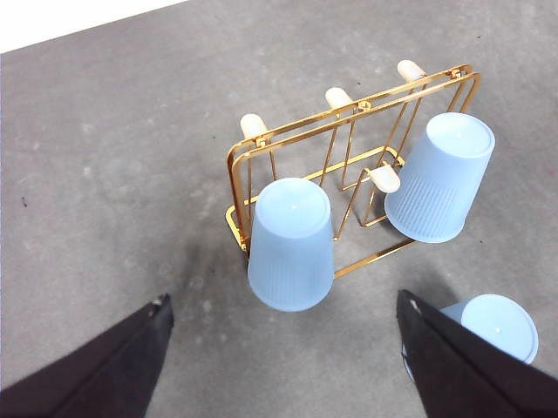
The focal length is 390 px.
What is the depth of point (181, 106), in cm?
54.4
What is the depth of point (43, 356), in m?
0.380
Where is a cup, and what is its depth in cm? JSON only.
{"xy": [291, 243], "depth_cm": 27.9}
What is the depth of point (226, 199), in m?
0.471
